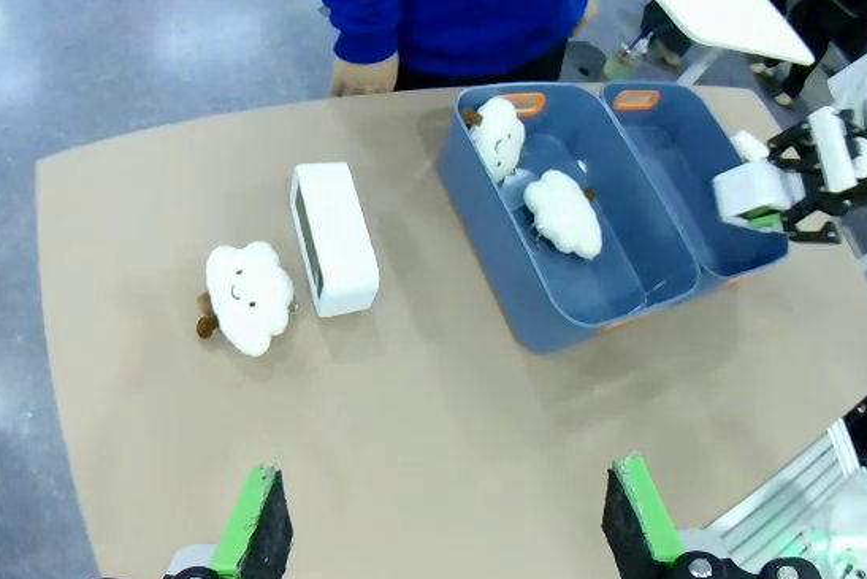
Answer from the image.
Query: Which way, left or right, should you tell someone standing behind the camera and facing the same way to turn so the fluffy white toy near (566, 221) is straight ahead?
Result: Right
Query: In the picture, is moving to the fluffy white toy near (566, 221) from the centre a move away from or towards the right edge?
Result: Towards
